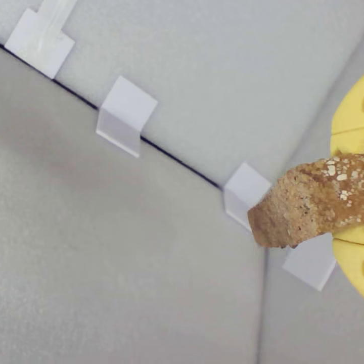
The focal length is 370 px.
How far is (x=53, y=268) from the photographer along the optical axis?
1.087 ft

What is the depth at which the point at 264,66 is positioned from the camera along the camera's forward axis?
494 millimetres

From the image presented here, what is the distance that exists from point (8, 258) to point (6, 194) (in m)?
0.062

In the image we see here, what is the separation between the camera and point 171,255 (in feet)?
1.367

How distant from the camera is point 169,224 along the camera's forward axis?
0.437 metres

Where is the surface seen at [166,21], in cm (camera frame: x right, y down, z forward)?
(-1.9, -19.1, 45.5)

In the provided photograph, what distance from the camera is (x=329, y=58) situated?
501 mm

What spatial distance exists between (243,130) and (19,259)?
333mm

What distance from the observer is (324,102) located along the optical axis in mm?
519

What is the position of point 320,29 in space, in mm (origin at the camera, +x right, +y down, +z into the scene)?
(164, -184, 487)

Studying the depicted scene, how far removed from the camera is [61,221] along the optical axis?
0.358 m

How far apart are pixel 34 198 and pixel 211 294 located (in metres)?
0.218

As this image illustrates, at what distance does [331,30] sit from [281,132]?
13.3 centimetres

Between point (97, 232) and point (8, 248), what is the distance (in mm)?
90

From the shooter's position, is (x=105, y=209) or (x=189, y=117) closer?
(x=105, y=209)

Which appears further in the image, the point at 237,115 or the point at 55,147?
the point at 237,115

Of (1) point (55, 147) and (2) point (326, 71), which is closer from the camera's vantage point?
(1) point (55, 147)

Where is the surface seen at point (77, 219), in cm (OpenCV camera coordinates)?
(-10.5, 3.8, 36.8)

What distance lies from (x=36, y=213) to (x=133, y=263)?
112 millimetres

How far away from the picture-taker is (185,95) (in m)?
0.491

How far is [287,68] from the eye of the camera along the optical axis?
49.9 centimetres
